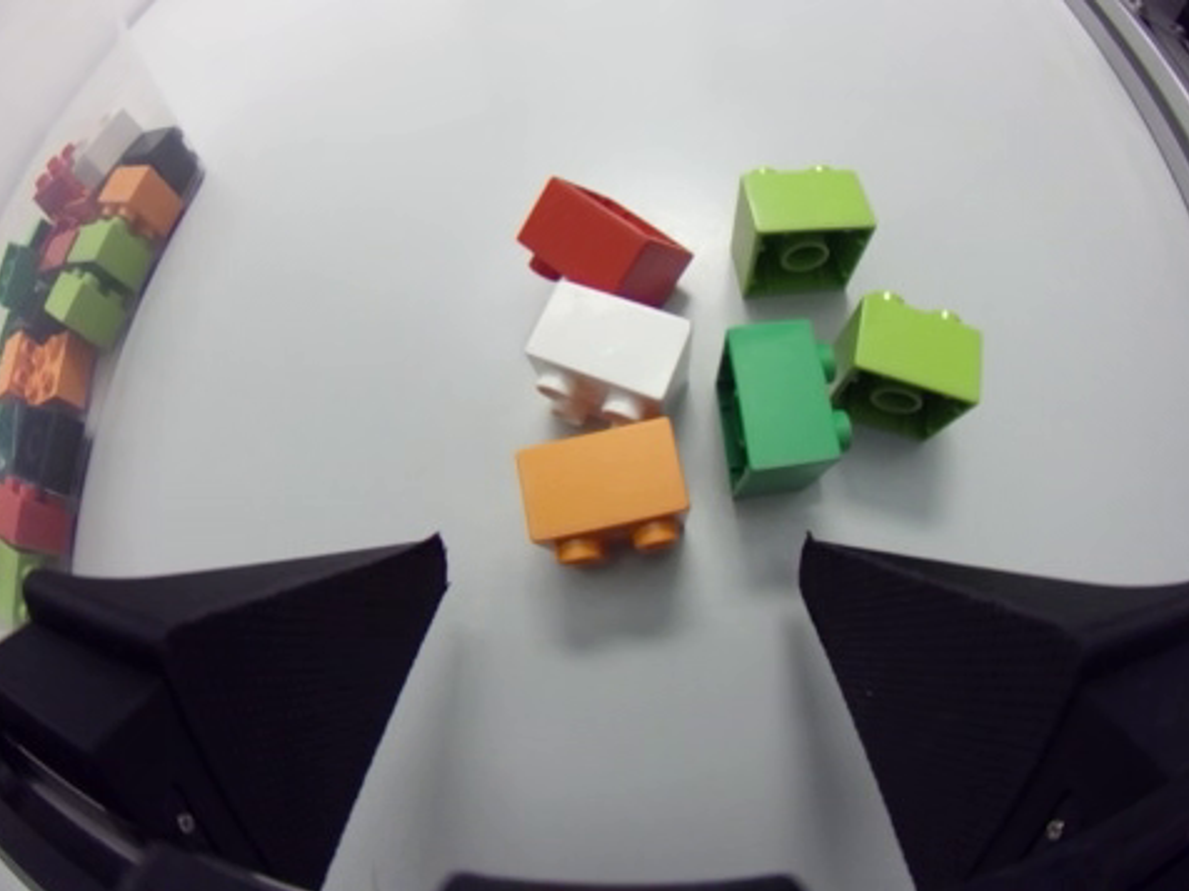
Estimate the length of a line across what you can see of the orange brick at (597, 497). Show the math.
True span ≈ 3.1 cm
Endpoints: (527, 513), (683, 478)
Span in the image = √((683 − 527)² + (513 − 478)²) = 160 px
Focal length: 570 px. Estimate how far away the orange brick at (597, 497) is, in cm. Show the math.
Distance from the camera = focal length × true span ÷ span in the image = 570 × 3.1 ÷ 160 = 11.0 cm
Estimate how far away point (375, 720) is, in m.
0.070
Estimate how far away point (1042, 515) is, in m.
0.127
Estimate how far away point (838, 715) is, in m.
0.117
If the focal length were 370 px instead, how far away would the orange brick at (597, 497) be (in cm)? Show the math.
Distance from the camera = focal length × true span ÷ span in the image = 370 × 3.1 ÷ 160 = 7.2 cm
